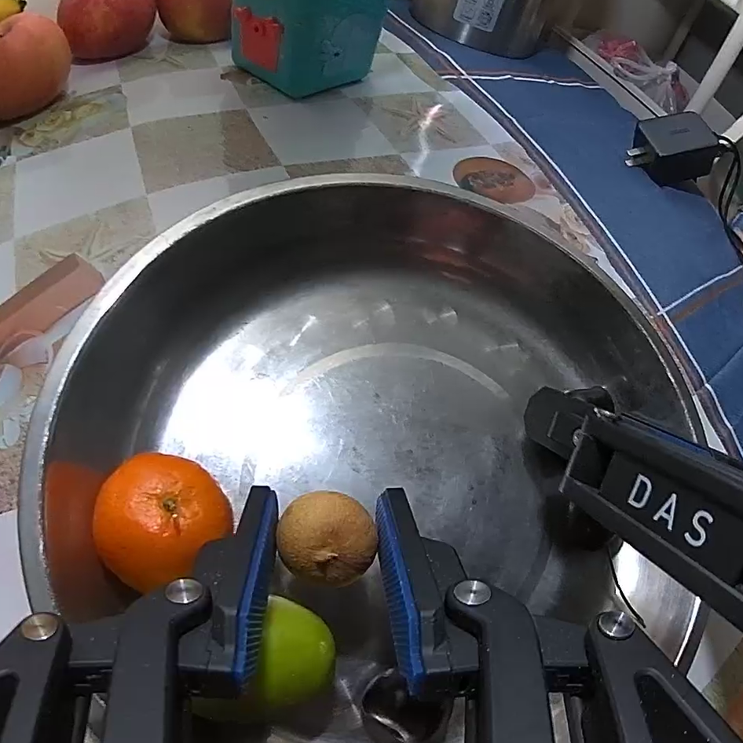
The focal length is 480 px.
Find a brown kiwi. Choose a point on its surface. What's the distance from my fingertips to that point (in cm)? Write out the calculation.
Where the fingertips would meet: at (320, 499), depth ≈ 13.1 cm
Brown kiwi: at (328, 541), depth ≈ 10.7 cm
Forward = object depth - fingertip depth = 10.7 - 13.1 = -2.4 cm
Right of the fingertips ≈ 0.2 cm
Down from the fingertips ≈ 0.4 cm
Distance = sqrt(forward^2 + right^2 + down^2) = sqrt((-2.4)^2 + 0.2^2 + 0.4^2) = 2.4 cm
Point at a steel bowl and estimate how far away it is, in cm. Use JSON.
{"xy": [359, 335], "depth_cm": 18.5}
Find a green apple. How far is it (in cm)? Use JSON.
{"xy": [298, 644], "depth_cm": 10.7}
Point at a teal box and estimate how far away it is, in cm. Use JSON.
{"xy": [306, 38], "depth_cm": 21.9}
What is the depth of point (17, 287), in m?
0.175
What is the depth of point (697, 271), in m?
0.248
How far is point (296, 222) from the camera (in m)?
0.177
